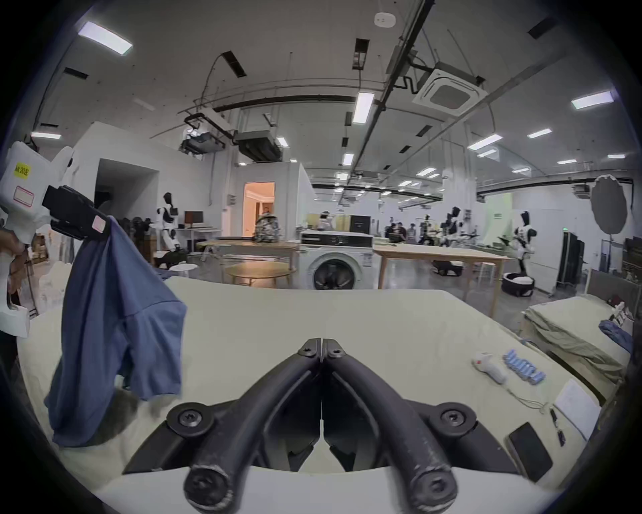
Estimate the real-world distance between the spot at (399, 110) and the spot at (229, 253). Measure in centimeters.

About 690.7 centimeters

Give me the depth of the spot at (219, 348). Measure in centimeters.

About 45.5 centimeters

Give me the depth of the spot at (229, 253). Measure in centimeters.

About 165.5 centimeters

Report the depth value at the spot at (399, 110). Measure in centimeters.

About 488.8 centimeters

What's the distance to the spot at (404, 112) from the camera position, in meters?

About 4.937 meters

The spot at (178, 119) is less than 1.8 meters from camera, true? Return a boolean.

False

